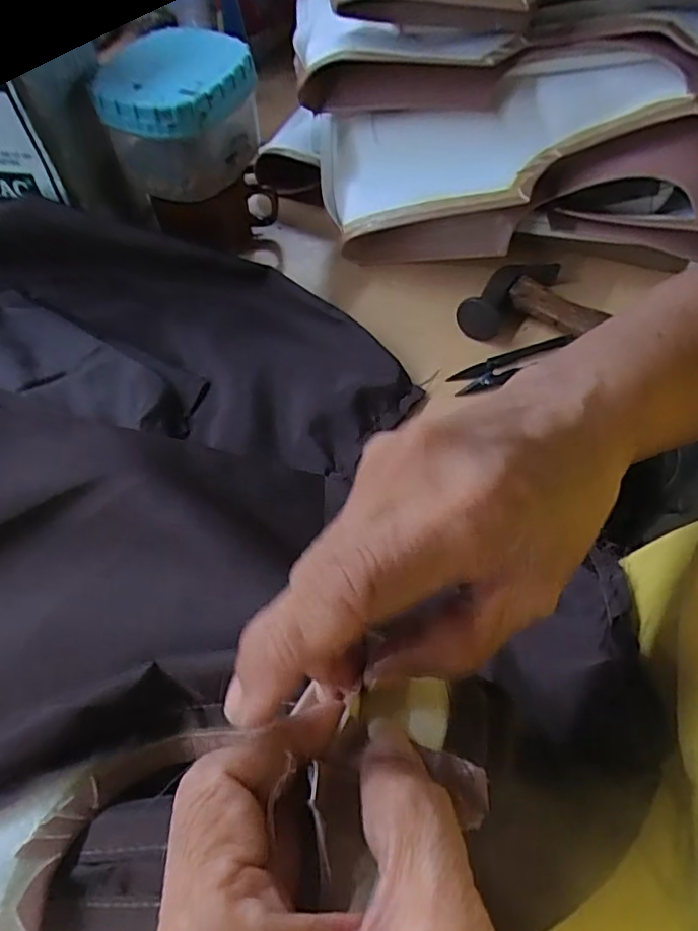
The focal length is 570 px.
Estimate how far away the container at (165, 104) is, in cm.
42.8
